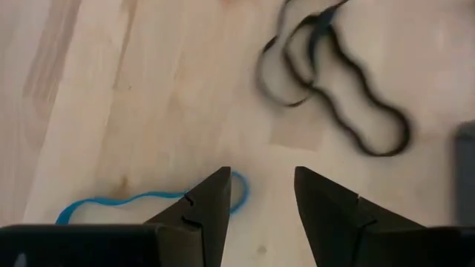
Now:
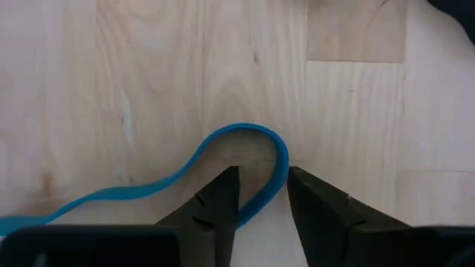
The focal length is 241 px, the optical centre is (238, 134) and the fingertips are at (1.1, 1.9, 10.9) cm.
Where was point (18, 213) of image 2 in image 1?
[107, 195]
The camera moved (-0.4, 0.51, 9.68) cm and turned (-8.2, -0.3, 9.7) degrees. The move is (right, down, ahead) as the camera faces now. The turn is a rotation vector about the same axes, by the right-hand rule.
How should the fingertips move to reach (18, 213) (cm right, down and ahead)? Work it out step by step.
Same point in image 1: (107, 195)
Lens distortion: small
Without the rotation = (107, 195) rotated by (8.2, 0.3, -9.7) degrees = (122, 180)
Disparity in x = 122 - 18 = 104 px
Pixels from centre = 122 - 238 = -116 px
Depth = (focal length × move right - pixels from centre × move ahead) / disparity = (241 × (-0.4) - (-116) × 9.68) / 104 = (-96.4 - (-1122.88)) / 104 = 1026.48 / 104 = 9.9 cm
Right of the camera ≈ -9.2 cm
Down from the camera ≈ 3.3 cm
From the fingertips = (right, down, depth) - fingertips = (-9.2, 3.3, 9.9) - (1.1, 1.9, 10.9) = (-10.3, 1.4, -1.0) cm
Would the fingertips close on that exact spot? no
